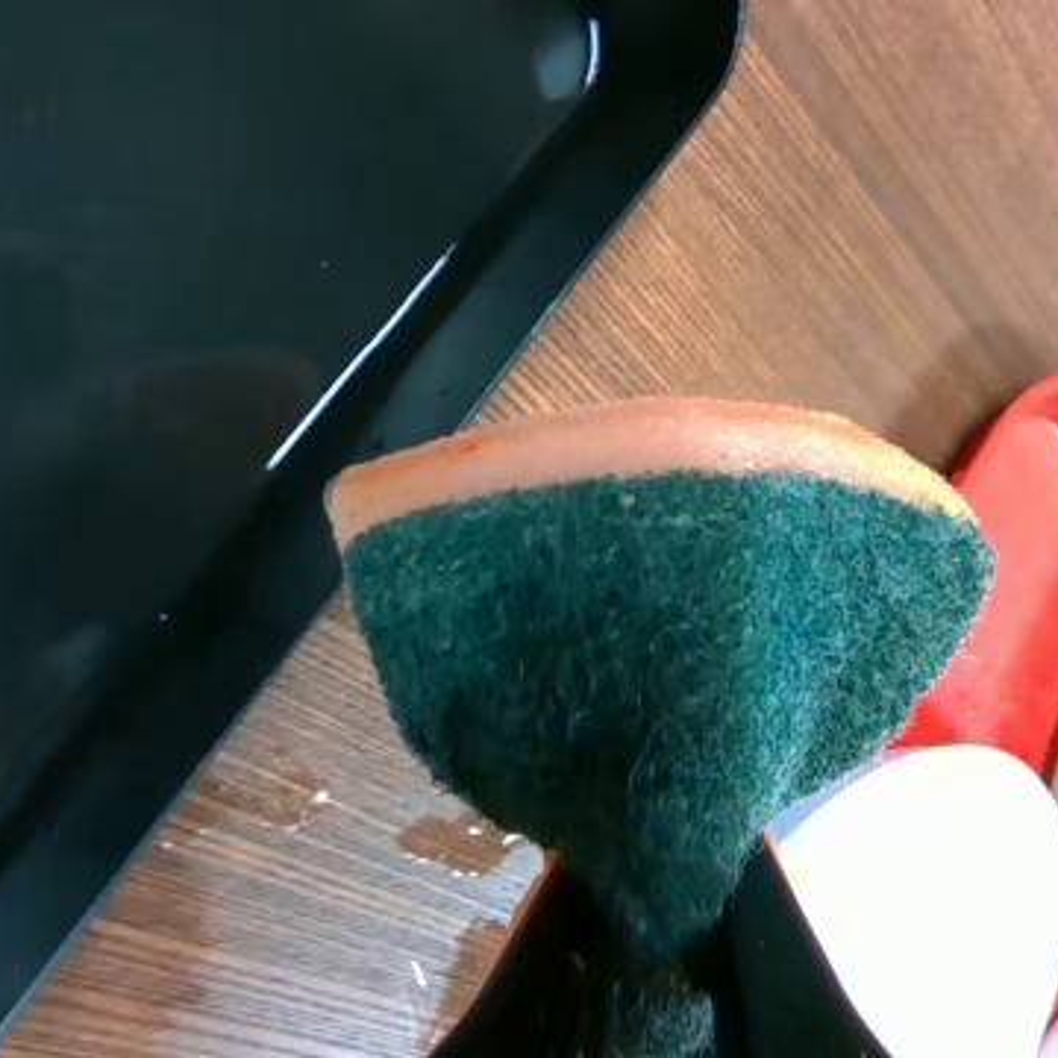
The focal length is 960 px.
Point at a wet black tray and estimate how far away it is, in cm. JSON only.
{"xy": [163, 245], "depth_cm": 15.4}
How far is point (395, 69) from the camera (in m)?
0.169
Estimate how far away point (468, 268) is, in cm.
17.8
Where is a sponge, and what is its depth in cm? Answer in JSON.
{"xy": [674, 577], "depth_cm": 7.4}
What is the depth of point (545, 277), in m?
0.159
